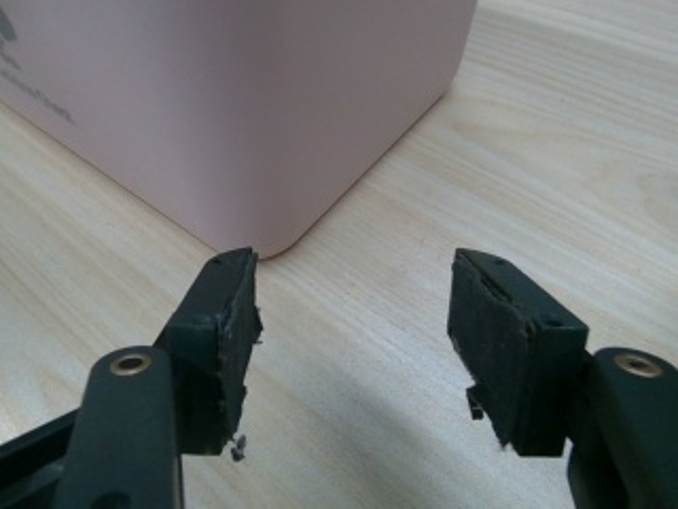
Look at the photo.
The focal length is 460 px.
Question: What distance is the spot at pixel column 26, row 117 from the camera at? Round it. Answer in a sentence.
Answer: The spot at pixel column 26, row 117 lies at roughly 8in from the camera.

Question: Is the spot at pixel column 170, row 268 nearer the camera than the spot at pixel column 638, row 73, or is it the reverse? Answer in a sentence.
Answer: When the spot at pixel column 170, row 268 and the spot at pixel column 638, row 73 are compared by distance to the camera, the closer is the spot at pixel column 170, row 268.

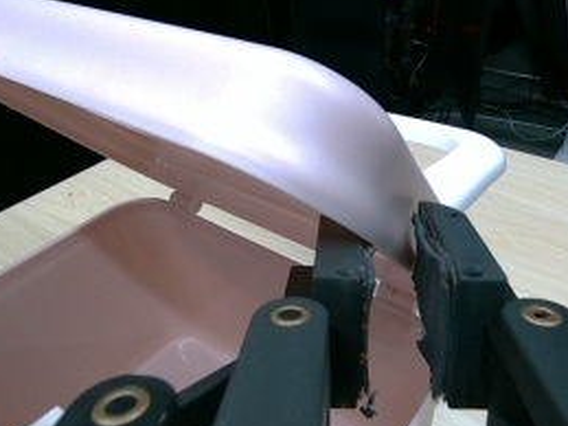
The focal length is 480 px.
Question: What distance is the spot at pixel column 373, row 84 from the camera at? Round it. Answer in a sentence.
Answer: The spot at pixel column 373, row 84 lies at roughly 69in from the camera.

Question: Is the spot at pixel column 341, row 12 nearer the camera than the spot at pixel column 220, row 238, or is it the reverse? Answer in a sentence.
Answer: When the spot at pixel column 341, row 12 and the spot at pixel column 220, row 238 are compared by distance to the camera, the closer is the spot at pixel column 220, row 238.

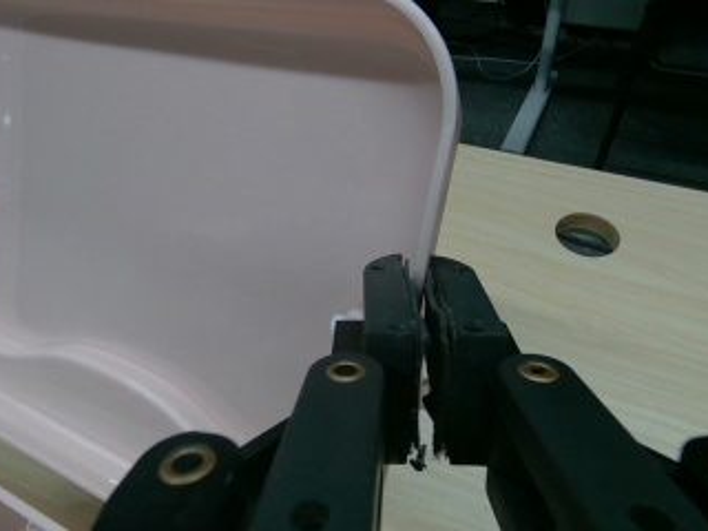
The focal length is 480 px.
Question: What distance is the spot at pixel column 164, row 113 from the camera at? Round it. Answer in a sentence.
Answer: The spot at pixel column 164, row 113 lies at roughly 7in from the camera.

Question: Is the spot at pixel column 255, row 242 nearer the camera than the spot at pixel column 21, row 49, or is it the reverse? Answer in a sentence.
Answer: When the spot at pixel column 255, row 242 and the spot at pixel column 21, row 49 are compared by distance to the camera, the closer is the spot at pixel column 255, row 242.

